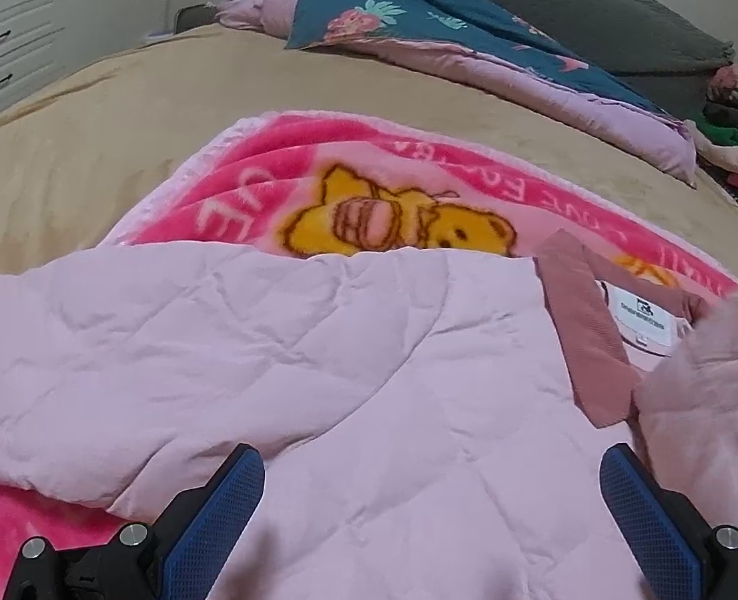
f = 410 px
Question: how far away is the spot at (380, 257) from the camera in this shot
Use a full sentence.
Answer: The distance between the camera and the spot at (380, 257) comes out to 29.0 cm.

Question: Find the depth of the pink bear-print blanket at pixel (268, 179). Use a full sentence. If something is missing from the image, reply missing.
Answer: In this image, the depth of the pink bear-print blanket at pixel (268, 179) is roughly 38.0 cm.

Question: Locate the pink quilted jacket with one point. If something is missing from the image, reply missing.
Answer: (361, 446)

